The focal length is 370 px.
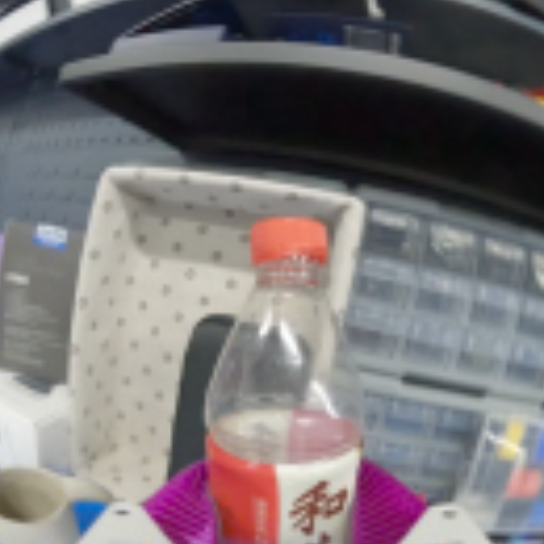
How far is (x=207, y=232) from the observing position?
0.38m

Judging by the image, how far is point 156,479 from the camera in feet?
1.21

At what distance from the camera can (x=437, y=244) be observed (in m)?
0.34

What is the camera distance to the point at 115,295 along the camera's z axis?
37.6cm

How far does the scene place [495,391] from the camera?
0.33 metres

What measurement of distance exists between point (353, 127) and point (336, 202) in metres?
0.13

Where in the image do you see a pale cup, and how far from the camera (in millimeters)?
[23, 504], 187 millimeters

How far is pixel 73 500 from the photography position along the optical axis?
191mm

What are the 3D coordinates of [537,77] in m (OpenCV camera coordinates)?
(0.392, -0.309, 0.372)

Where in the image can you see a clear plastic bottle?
(282, 428)

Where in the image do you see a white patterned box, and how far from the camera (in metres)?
(156, 311), 0.393 metres

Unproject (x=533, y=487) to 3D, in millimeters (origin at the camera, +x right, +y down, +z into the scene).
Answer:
(289, 229, 267)

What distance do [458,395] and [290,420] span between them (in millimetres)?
325

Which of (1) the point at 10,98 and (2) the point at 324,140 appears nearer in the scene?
(2) the point at 324,140

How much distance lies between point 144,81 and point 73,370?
0.31m

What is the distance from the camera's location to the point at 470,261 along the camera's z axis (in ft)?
1.10

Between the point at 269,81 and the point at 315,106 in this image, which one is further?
the point at 315,106

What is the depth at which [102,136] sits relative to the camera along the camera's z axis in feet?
2.10

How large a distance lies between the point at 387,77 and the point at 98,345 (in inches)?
14.68

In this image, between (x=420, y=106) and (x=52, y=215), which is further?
(x=52, y=215)
